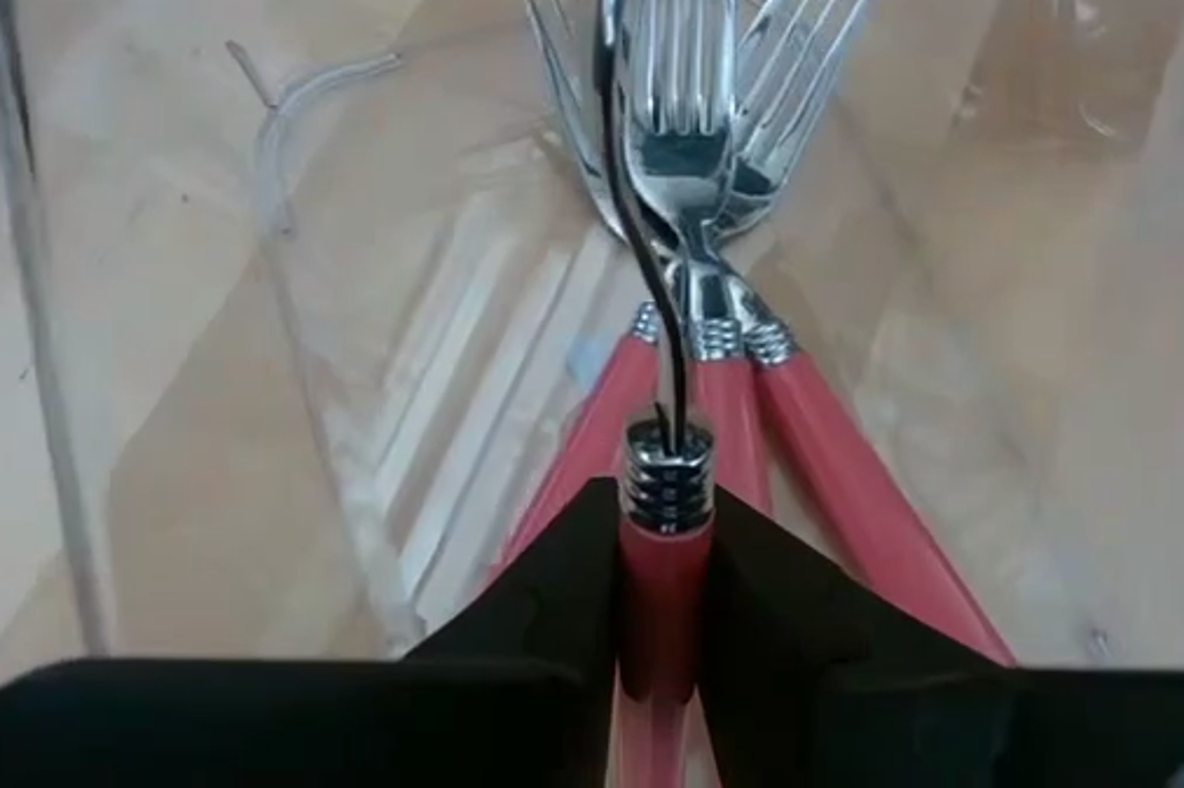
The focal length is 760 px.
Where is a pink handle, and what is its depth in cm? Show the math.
Location: (885, 541)
Endpoints: (840, 548), (908, 502)
Size in the image = sqrt((908 - 840)^2 + (548 - 502)^2) = 82 px
True size ≈ 1.7 cm
Depth = focal length * true size / size in the image = 760 * 1.7 / 82 = 15.8 cm
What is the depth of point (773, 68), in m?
0.182
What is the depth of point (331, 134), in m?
0.187
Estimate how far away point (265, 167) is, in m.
0.184
